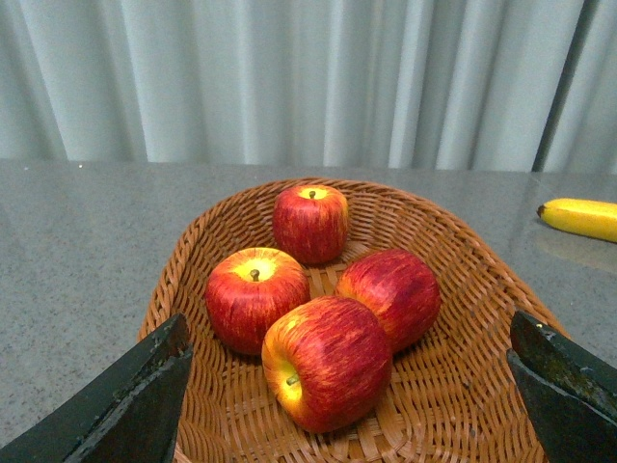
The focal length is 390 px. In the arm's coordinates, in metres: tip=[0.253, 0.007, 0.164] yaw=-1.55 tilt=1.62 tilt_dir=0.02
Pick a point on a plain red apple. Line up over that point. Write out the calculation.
Plain red apple: at (326, 354)
Where the gripper would land: below the image
Offset right in the image ≈ 0.002 m
Offset up in the image ≈ 0.063 m
Image right, in the arm's axes = (cos(yaw), sin(yaw)) = (cos(-1.55), sin(-1.55)) = (0.021, -1.000)
Image up, in the arm's axes = (-sin(yaw), cos(yaw)) = (1.000, 0.021)
Move = offset right × image right + offset up × image up = 0.002 × (0.021, -1.000) + 0.063 × (1.000, 0.021) = (0.063, -0.001) m
New position = tip + move = (0.253, 0.007) + (0.063, -0.001) = (0.316, 0.006) m
Length of the move = √(0.063² + (-0.001)²) = 0.063 m
Already lined up (within 0.02 m)? 0.063 ≥ 0.02, so no
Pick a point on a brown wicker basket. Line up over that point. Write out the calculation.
Brown wicker basket: at (450, 407)
Where the gripper would land: below the image
Offset right in the image ≈ 0.082 m
Offset up in the image ≈ 0.080 m
Image right, in the arm's axes = (cos(yaw), sin(yaw)) = (cos(-1.55), sin(-1.55)) = (0.021, -1.000)
Image up, in the arm's axes = (-sin(yaw), cos(yaw)) = (1.000, 0.021)
Move = offset right × image right + offset up × image up = 0.082 × (0.021, -1.000) + 0.080 × (1.000, 0.021) = (0.082, -0.080) m
New position = tip + move = (0.253, 0.007) + (0.082, -0.080) = (0.335, -0.073) m
Length of the move = √(0.082² + (-0.080)²) = 0.115 m
Already lined up (within 0.02 m)? 0.115 ≥ 0.02, so no
